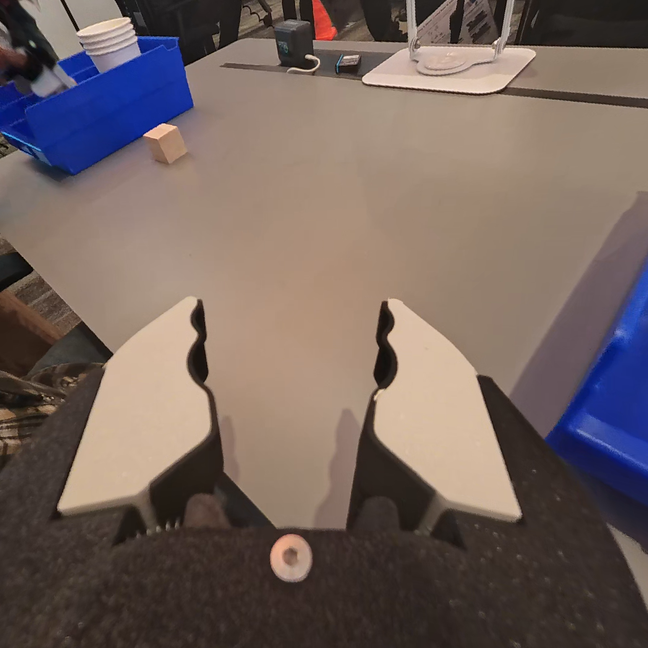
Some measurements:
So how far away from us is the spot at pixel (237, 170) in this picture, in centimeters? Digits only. 45.7
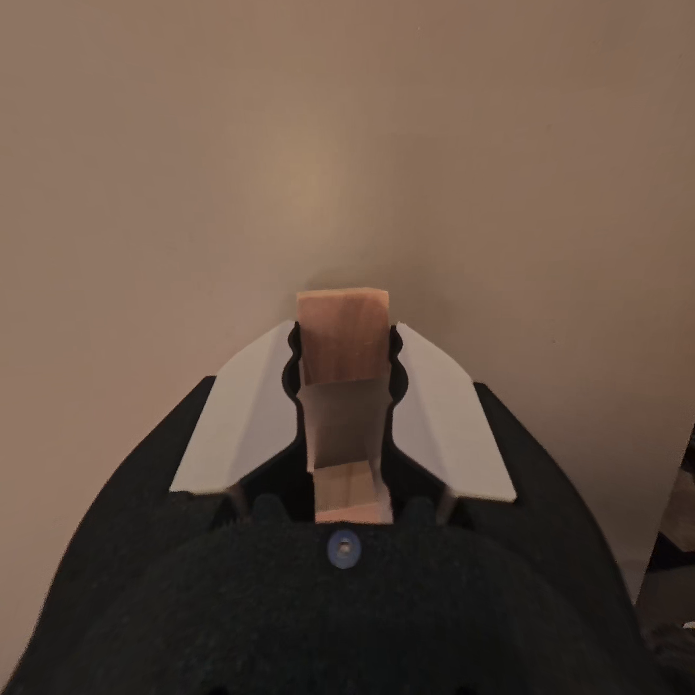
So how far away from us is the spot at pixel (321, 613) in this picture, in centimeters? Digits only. 4.2
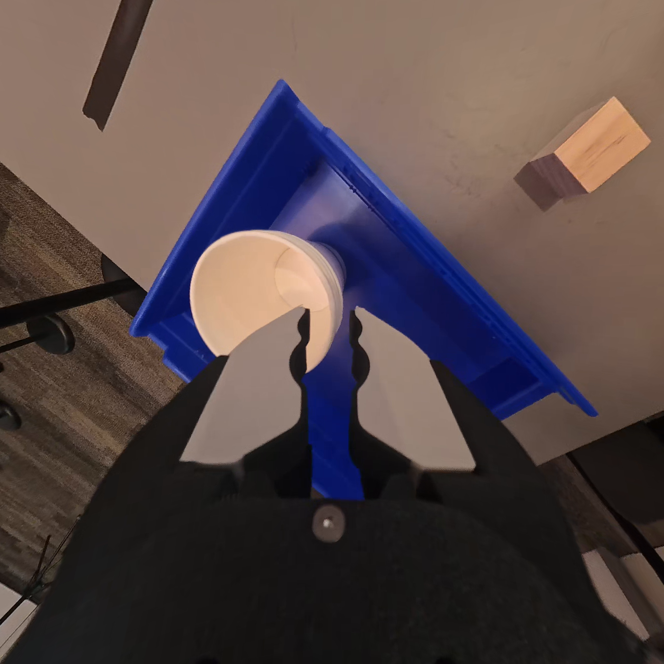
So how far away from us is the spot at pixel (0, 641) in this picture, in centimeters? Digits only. 249.0
